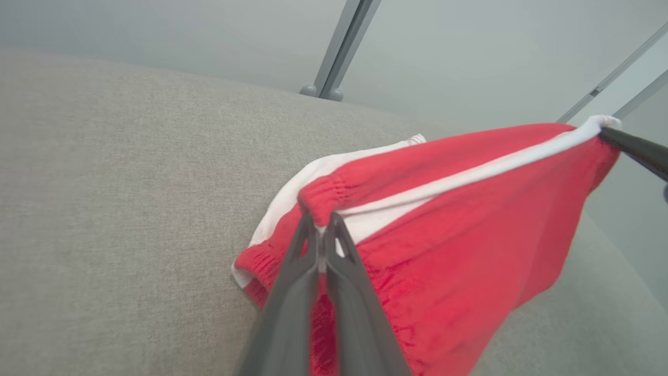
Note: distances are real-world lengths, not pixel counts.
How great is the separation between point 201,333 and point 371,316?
11.9 cm

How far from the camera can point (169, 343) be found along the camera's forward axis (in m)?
0.132

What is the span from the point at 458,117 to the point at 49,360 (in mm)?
1017

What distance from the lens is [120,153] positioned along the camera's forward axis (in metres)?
0.192

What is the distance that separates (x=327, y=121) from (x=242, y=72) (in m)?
0.344

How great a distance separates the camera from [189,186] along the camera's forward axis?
0.643 feet

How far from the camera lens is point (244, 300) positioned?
161 mm

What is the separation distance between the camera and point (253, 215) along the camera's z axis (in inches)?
7.94

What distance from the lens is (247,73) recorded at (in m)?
0.595

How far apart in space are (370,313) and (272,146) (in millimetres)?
220

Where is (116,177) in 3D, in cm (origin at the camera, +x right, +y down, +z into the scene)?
(-14.3, -0.7, 17.9)

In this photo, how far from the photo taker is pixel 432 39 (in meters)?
0.678

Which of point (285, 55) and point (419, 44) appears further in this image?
point (419, 44)

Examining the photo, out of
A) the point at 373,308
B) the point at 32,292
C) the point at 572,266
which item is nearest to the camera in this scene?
the point at 373,308

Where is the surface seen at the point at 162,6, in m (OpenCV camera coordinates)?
(-0.280, -0.299, 0.454)

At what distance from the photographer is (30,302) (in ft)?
0.390

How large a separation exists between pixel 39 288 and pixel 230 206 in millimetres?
107

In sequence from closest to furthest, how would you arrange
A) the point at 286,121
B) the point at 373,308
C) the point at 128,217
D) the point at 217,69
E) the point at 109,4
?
the point at 373,308
the point at 128,217
the point at 286,121
the point at 109,4
the point at 217,69

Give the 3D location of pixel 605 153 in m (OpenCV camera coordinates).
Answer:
(0.258, -0.033, 0.266)

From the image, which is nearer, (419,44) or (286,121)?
(286,121)

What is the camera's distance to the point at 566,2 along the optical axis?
0.703 metres

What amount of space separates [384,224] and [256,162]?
143 mm

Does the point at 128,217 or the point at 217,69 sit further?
the point at 217,69
